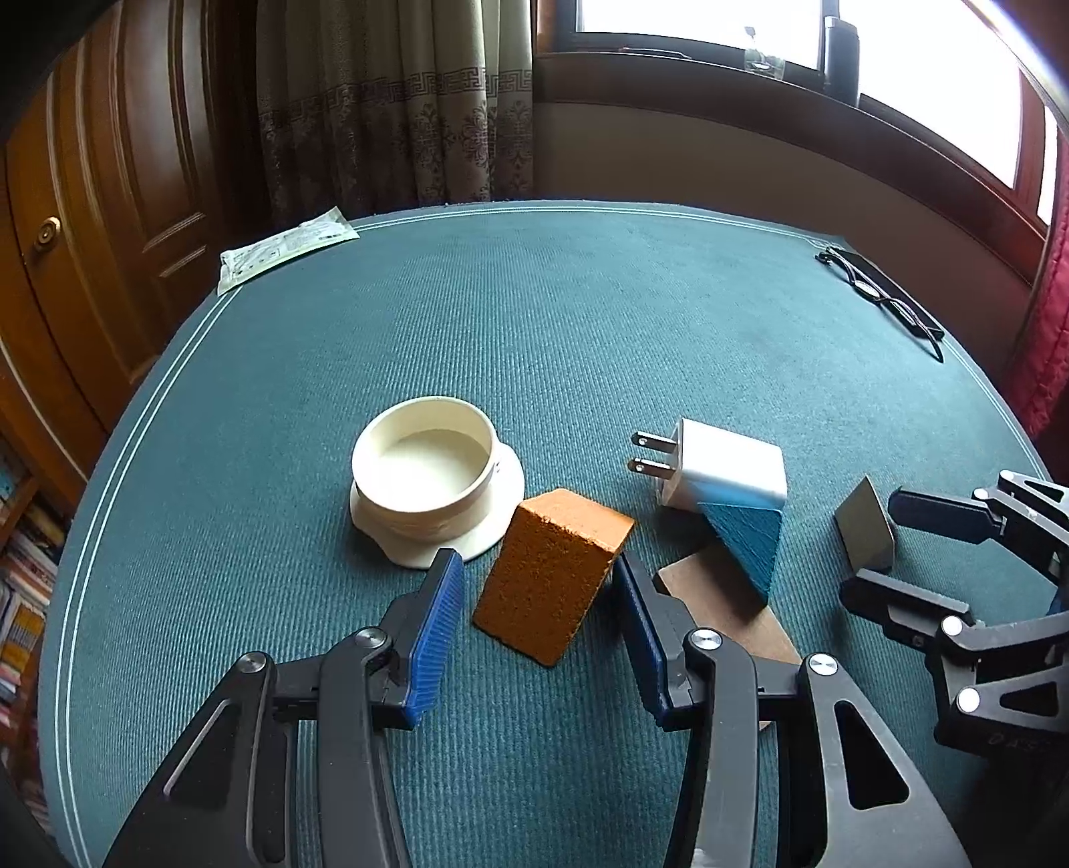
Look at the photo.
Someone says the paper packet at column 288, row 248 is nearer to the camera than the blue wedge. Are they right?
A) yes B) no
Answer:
B
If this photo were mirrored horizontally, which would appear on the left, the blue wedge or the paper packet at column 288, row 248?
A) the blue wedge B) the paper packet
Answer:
A
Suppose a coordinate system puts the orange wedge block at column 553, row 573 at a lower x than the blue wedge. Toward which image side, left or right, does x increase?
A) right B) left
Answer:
A
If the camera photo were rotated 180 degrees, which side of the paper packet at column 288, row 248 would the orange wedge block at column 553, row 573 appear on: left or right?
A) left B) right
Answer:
A
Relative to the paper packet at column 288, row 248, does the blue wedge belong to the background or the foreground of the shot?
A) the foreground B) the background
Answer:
A
